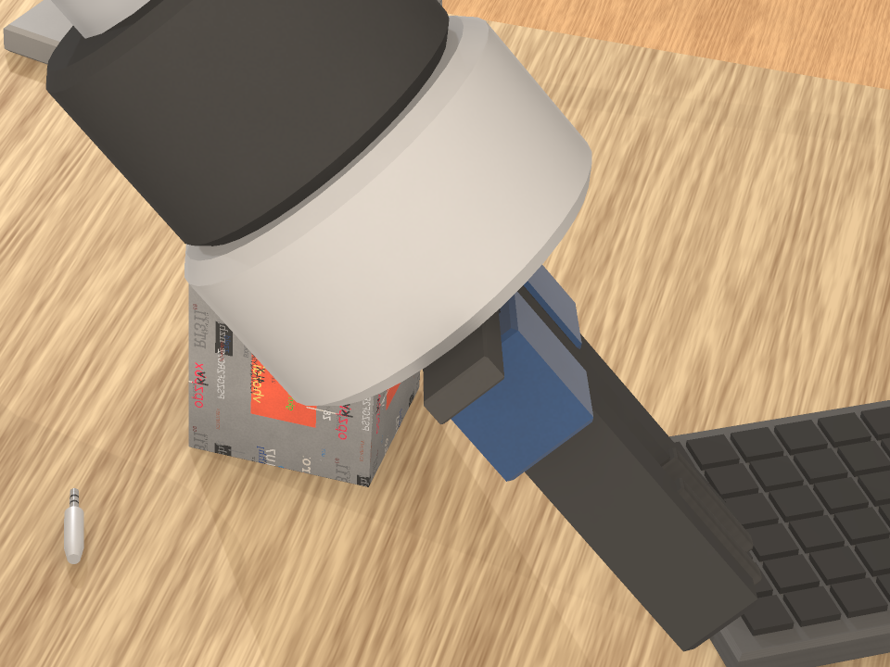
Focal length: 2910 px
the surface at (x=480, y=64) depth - 56.5 centimeters
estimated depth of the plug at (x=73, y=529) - 109.8 centimeters
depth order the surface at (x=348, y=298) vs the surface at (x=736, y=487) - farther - the surface at (x=736, y=487)
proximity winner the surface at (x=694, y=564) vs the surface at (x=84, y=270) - the surface at (x=694, y=564)
